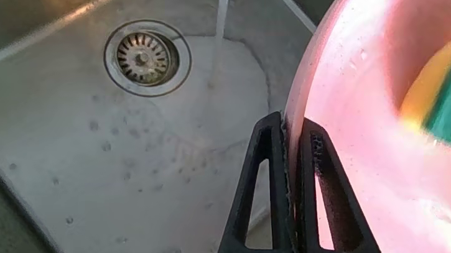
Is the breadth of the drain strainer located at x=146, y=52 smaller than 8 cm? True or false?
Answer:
false
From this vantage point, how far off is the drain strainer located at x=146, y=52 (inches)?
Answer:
22 in.
